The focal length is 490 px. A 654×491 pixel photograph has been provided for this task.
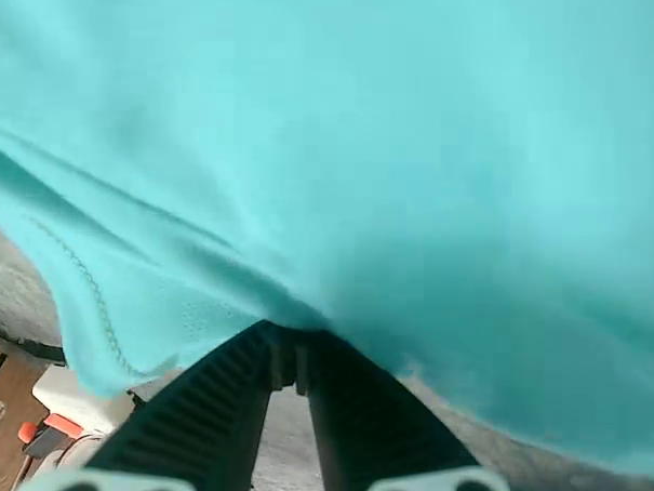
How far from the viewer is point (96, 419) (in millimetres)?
223

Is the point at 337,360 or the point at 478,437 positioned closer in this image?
the point at 337,360

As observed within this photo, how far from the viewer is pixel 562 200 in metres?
0.069

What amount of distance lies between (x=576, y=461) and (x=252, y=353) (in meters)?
0.086

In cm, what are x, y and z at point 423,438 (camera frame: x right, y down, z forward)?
(1.7, 3.5, 8.7)

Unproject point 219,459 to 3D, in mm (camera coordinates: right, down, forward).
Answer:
(-18, 37, 84)

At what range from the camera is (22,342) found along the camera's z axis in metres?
0.242

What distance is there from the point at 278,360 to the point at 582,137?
0.080 metres

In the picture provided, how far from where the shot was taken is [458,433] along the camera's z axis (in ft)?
0.445

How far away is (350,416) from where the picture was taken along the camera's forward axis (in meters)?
0.093

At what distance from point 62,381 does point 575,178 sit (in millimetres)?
239

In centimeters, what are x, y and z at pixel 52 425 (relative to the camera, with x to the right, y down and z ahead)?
(-14.6, 9.6, 26.0)

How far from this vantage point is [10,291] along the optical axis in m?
0.186

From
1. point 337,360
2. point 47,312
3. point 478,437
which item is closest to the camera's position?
point 337,360

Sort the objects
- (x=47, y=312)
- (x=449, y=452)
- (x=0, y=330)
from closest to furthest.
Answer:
(x=449, y=452) → (x=47, y=312) → (x=0, y=330)

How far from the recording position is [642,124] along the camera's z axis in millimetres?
59

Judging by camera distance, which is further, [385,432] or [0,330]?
[0,330]

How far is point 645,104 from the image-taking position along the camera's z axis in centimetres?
5.7

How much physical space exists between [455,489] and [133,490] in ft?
0.155

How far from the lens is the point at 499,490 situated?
7.3cm

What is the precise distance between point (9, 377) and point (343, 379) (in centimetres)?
35.4

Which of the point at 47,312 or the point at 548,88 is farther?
the point at 47,312
